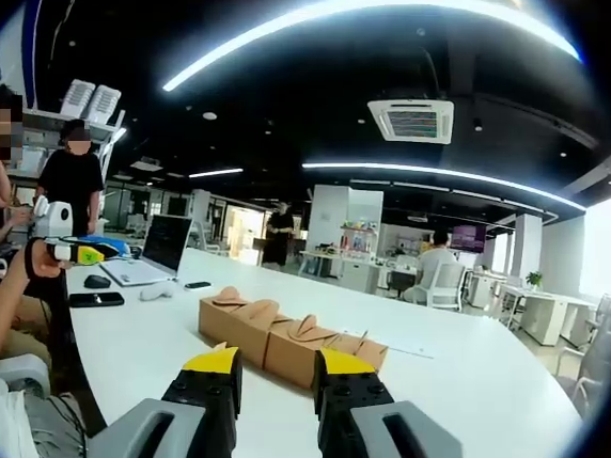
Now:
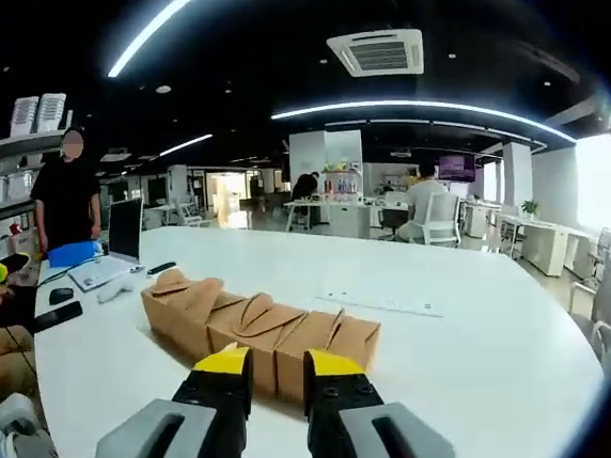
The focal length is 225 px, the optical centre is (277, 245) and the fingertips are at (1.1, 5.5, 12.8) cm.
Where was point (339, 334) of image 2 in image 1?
[363, 347]
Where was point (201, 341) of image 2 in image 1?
[259, 343]
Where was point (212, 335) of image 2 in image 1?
[270, 339]
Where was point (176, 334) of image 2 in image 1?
[230, 338]
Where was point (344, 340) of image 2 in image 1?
[366, 351]
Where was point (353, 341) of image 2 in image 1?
[371, 352]
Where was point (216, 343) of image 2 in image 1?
[272, 344]
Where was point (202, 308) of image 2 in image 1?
[264, 319]
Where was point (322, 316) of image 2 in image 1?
[350, 336]
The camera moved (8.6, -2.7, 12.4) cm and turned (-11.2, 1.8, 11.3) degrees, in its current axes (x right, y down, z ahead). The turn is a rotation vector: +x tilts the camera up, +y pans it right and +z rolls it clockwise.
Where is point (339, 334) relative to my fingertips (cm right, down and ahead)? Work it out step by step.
In image 1: (363, 347)
Lens distortion: too large to triangulate
Depth by eye: about 22.5 cm
Right of the camera: about 6.8 cm
Down from the camera: about 9.7 cm
From the fingertips = (right, down, depth) - fingertips = (6.8, 9.7, 22.5) - (1.1, 5.5, 12.8) = (5.7, 4.2, 9.7) cm
Between the fingers? no
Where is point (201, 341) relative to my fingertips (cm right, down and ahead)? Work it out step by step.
In image 1: (259, 343)
Lens distortion: too large to triangulate
Depth by eye: about 27.3 cm
Right of the camera: about -10.3 cm
Down from the camera: about 13.0 cm
From the fingertips = (right, down, depth) - fingertips = (-10.3, 13.0, 27.3) - (1.1, 5.5, 12.8) = (-11.4, 7.5, 14.5) cm
Between the fingers? no
